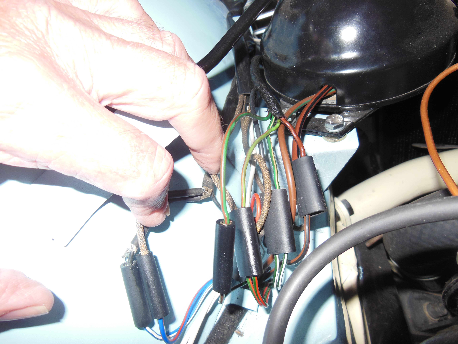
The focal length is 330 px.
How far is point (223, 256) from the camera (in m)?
0.154
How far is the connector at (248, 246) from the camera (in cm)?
17.0
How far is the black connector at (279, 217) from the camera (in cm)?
17.6
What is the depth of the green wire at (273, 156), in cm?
19.0
